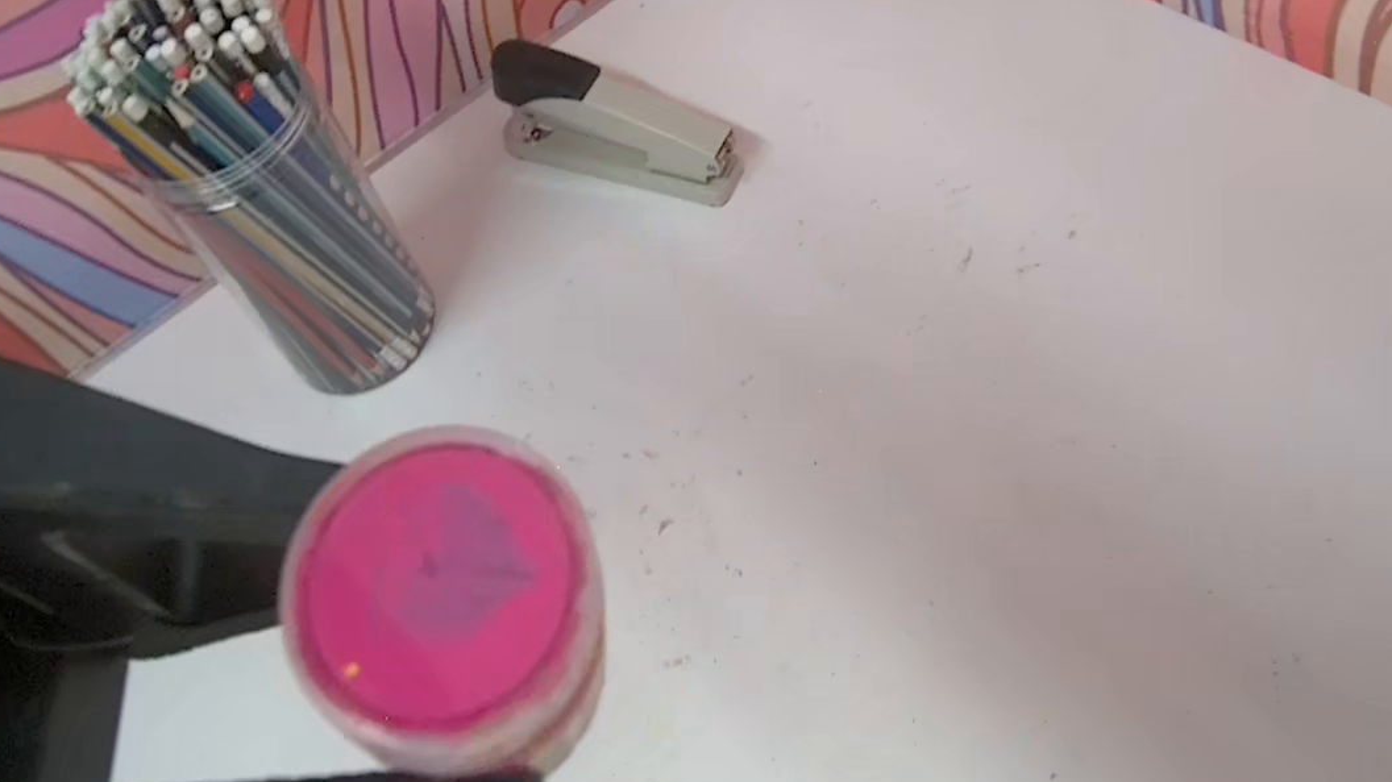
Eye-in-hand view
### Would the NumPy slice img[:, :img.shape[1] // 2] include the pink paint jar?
Yes.

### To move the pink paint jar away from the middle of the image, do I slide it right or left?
Left.

